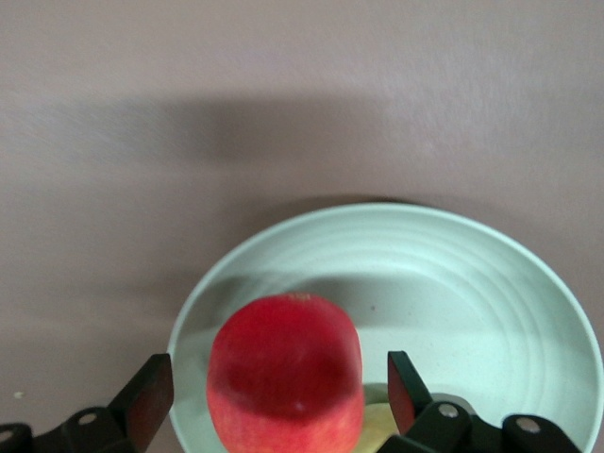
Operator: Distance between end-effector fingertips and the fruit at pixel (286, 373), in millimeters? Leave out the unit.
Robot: 17
